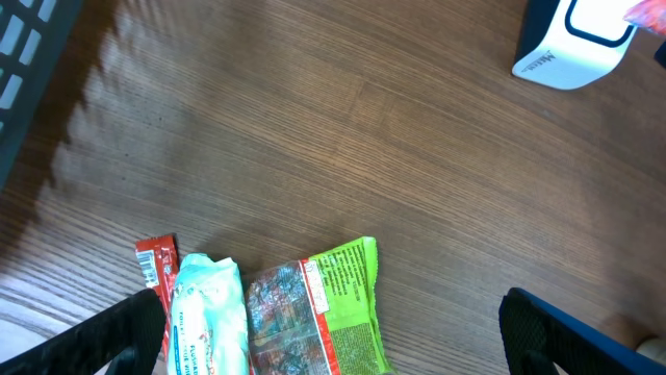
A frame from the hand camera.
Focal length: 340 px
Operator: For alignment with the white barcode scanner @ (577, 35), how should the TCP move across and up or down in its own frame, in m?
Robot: 0.234 meters right, 0.062 meters up
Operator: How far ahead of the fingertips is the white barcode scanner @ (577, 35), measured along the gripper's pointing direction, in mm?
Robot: 283 millimeters
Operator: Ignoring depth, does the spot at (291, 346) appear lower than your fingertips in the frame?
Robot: yes
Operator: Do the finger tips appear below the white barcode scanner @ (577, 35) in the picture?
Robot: yes
